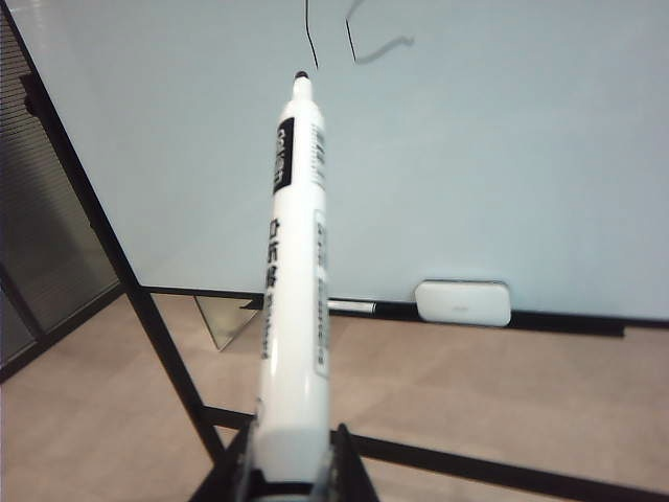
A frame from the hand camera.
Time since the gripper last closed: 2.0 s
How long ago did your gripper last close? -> 2.0 seconds ago
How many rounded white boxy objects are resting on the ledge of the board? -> There is one rounded white boxy object on the ledge.
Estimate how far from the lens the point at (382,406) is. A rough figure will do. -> About 150 cm.
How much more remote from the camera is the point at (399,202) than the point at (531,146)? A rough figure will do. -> About 11 cm.
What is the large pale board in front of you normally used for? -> Writing and drawing
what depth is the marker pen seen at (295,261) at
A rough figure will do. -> About 11 cm.
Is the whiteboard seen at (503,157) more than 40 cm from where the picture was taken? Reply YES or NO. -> YES.
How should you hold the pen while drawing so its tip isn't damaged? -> Firmly, with light tip pressure
